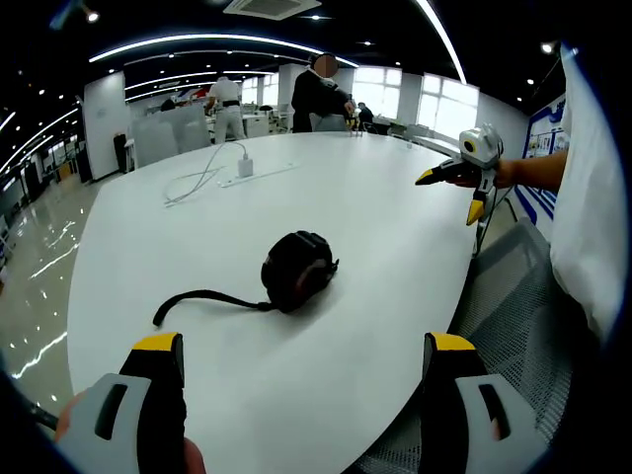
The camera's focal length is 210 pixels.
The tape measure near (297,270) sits 20.8 centimetres from the camera.
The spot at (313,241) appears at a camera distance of 22.6 centimetres.
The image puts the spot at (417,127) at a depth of 339.7 centimetres.
